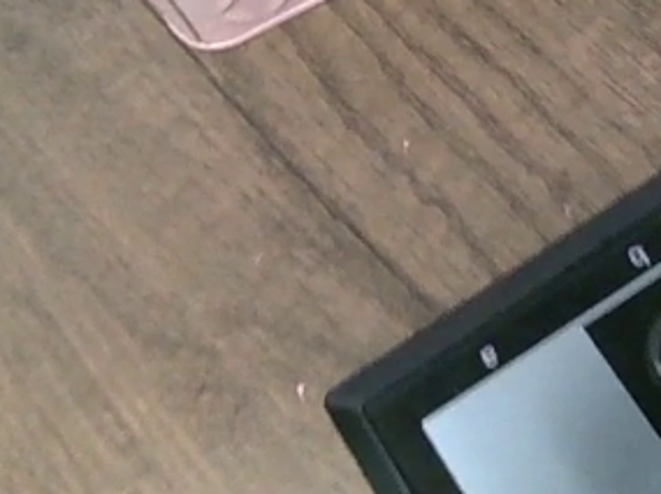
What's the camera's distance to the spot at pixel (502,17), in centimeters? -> 19.0
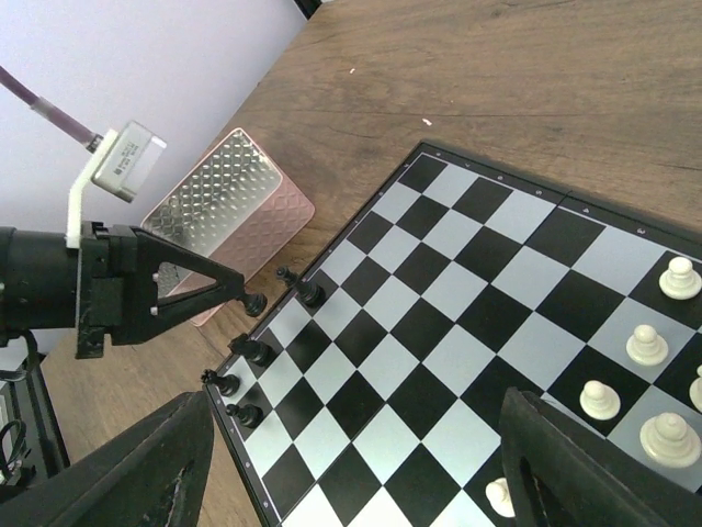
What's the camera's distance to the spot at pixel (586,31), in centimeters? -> 34.6
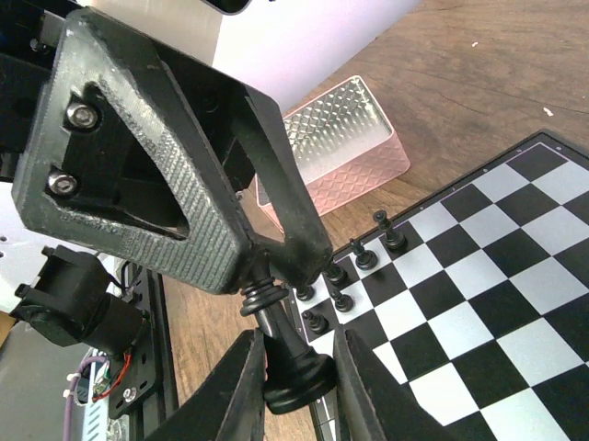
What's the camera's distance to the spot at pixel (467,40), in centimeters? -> 48.3
